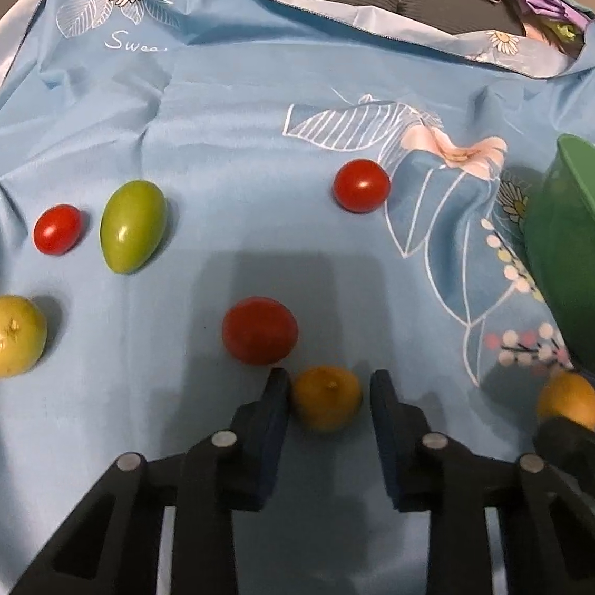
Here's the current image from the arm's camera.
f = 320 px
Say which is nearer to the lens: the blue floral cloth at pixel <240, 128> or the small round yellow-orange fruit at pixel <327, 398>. the small round yellow-orange fruit
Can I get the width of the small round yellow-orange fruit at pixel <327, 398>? 2.5cm
